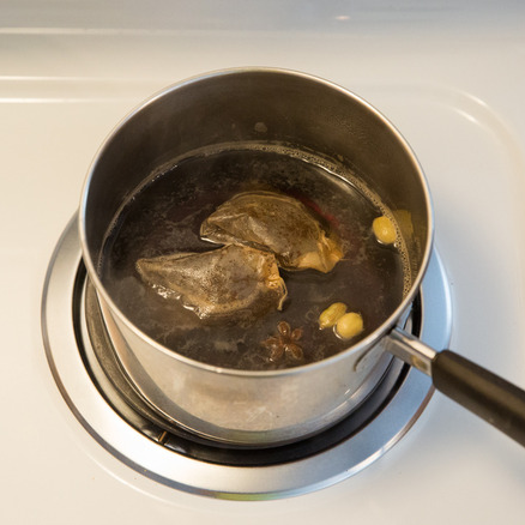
Let me know the depth of the pot rim. In cm, please. Reply in plain English. Measured from the camera, the pot rim is 41.1 cm away.
Let me know the depth of the tea bag at 218,281. In cm, please. Reply in plain English. Measured from the camera, the tea bag at 218,281 is 50.9 cm away.
Let me know the depth of the burner. In cm, please. Reply in plain English. Measured from the camera, the burner is 48.8 cm away.
Let me know the depth of the simmering tea. In cm, please. Reply in plain English. Measured from the camera, the simmering tea is 51.9 cm away.
Let me know the depth of the point at 336,432. In cm, please. Reply in plain English. Measured from the camera, the point at 336,432 is 49.5 cm away.
Let me know the depth of the point at 470,61. In cm, please. Reply in plain English. Measured from the camera, the point at 470,61 is 58.4 cm away.
How far from the simmering tea at 307,289 is the point at 506,166? In cm, please. Reply in plain English. The 3D distance between the point at 506,166 and the simmering tea at 307,289 comes to 13.8 cm.
Tell me if the point at 31,16 is nearer to the camera than 40 cm. no
